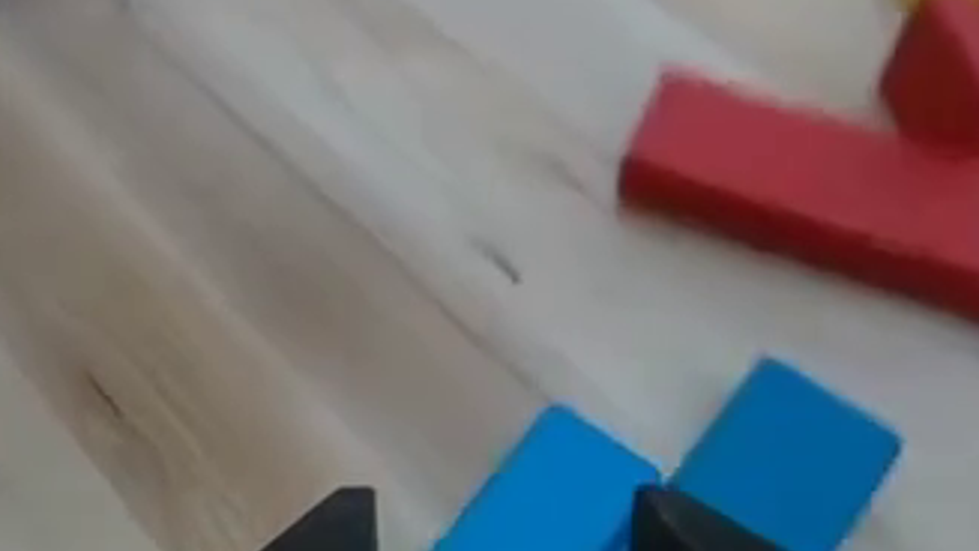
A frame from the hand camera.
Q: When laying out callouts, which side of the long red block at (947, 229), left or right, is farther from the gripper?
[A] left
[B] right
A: [B] right
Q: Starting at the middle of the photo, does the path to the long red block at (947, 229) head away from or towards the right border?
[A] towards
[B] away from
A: [A] towards
